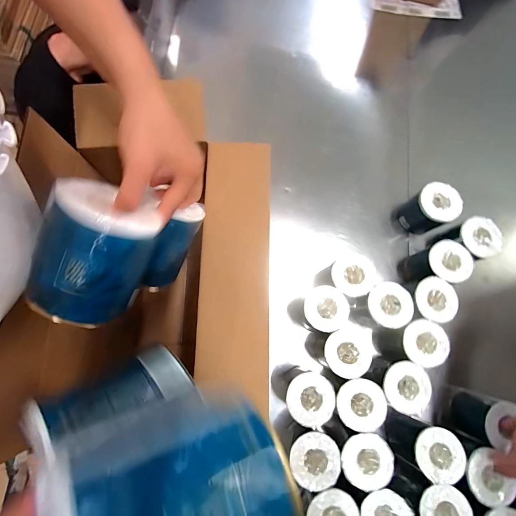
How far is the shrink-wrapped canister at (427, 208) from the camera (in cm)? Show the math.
Endpoints: (402, 231), (456, 190)
Real span ≈ 16.8 cm
Span in pixels = √((456 − 402)² + (231 − 190)²) = 68 px
Focal length ≈ 300 px
Depth = focal length × real span / span in pixels = 300 × 16.8 / 68 = 74.1 cm
